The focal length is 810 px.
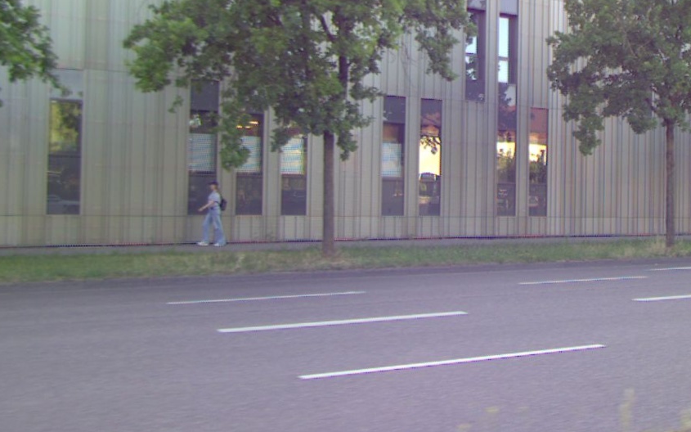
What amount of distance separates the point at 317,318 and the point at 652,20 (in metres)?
13.5

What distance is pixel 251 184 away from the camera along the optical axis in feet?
79.1

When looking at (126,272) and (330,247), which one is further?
(330,247)

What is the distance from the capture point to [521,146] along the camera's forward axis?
27.3 m

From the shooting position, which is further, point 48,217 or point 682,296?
point 48,217

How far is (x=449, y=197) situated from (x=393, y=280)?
507 inches

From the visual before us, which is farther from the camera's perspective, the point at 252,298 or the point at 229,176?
the point at 229,176

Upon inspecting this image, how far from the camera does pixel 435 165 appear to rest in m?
26.1

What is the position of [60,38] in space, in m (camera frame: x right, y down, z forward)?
(-7.21, -4.43, 22.22)

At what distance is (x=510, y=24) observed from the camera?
2731 cm

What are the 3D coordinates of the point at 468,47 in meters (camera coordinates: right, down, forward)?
(4.19, -5.47, 26.86)

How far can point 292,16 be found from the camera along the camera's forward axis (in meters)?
14.5

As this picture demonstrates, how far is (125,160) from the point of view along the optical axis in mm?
22911

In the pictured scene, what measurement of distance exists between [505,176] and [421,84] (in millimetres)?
4288

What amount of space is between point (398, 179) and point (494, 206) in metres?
3.72

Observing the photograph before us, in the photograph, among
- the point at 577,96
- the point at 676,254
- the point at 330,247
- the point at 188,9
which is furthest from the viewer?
the point at 577,96

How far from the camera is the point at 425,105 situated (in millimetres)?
26042

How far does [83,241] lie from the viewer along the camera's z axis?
19216mm

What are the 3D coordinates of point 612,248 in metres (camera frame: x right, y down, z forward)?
(6.59, 0.79, 19.17)

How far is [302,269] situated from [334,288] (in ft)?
10.7

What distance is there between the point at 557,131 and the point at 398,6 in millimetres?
14059

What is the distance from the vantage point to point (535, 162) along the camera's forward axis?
1102 inches

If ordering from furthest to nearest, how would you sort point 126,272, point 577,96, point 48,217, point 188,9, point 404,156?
point 404,156, point 48,217, point 577,96, point 188,9, point 126,272
